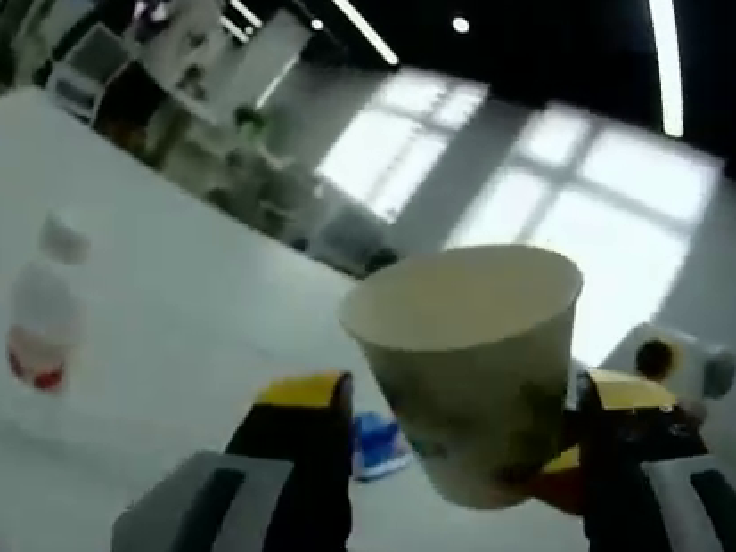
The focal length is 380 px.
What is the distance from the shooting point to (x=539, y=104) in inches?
111.22

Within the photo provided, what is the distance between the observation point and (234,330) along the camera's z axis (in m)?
0.553

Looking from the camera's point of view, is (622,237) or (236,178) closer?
(622,237)

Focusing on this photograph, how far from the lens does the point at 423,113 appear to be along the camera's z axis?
374.3cm

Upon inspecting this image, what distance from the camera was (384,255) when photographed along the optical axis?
2.800 metres

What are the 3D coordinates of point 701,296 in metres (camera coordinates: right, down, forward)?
(1.980, 0.220, 1.650)

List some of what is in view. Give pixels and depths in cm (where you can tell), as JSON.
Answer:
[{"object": "small clear bottle", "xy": [41, 323]}, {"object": "white paper cup", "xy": [466, 367], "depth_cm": 8.0}, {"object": "white table", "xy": [145, 385]}, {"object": "blue packet", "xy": [376, 442], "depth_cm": 48.2}]

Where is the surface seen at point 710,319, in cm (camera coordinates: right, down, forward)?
(198.7, 36.9, 157.6)

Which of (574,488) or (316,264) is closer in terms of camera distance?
(574,488)

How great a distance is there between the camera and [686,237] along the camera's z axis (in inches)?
70.18

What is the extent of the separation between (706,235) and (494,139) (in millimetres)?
1982

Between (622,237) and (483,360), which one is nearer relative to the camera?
(483,360)

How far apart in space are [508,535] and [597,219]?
2.442m

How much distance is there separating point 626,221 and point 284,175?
2586mm

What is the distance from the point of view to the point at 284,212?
109.65 inches

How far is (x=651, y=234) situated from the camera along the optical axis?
1966 millimetres

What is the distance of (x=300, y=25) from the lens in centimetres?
473.8

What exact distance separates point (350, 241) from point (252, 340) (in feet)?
6.865
